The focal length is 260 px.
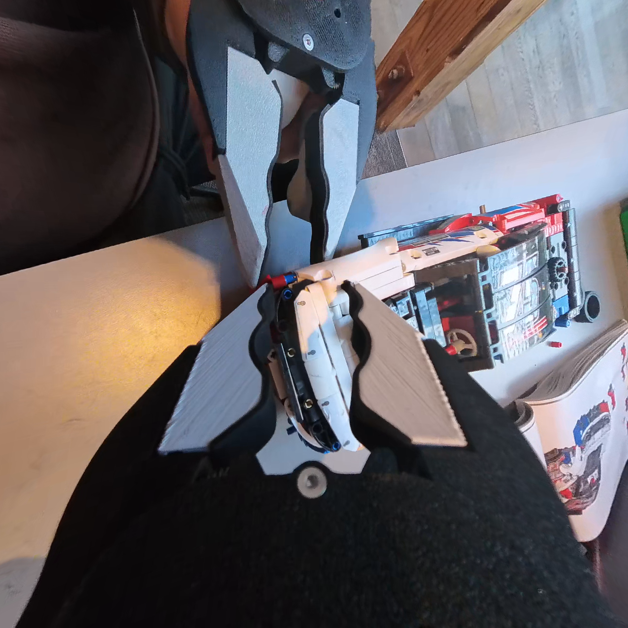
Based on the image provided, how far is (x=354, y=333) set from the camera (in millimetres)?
108

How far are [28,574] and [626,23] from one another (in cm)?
347.0

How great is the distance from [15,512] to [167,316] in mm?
136

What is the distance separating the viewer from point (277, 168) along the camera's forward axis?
22.2 centimetres

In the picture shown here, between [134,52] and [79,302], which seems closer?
[79,302]

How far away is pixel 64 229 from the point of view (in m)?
0.196

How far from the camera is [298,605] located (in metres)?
0.038

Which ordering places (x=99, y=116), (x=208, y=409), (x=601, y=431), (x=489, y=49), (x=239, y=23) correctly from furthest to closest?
1. (x=489, y=49)
2. (x=601, y=431)
3. (x=99, y=116)
4. (x=239, y=23)
5. (x=208, y=409)

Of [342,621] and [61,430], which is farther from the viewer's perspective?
[61,430]

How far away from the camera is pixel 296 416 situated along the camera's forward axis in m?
0.155

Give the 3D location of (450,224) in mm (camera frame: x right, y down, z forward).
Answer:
(109, -72, 211)

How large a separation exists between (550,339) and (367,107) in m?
0.365

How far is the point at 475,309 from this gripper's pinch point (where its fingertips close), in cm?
10.5

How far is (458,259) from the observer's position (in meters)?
0.179

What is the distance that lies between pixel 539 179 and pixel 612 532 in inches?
17.74

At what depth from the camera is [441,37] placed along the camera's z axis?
73.7 cm

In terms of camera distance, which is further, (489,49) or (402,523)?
(489,49)

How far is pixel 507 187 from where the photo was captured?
0.306 metres

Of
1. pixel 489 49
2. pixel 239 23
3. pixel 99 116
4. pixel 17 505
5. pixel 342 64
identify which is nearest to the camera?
pixel 239 23

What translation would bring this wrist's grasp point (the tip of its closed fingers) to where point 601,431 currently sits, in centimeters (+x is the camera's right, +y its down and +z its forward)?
(36.5, 16.3, 18.1)

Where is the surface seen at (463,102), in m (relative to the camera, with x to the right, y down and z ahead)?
(0.687, -0.973, 1.210)

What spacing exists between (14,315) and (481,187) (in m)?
0.407

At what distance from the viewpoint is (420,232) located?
21.6cm

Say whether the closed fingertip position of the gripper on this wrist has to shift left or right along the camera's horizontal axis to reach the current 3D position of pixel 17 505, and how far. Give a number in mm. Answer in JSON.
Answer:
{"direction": "left", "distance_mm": 170}

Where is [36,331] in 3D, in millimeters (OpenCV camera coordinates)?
(-163, 10, 154)

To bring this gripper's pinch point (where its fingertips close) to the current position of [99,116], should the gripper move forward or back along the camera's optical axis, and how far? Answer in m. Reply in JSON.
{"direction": "forward", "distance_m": 0.031}
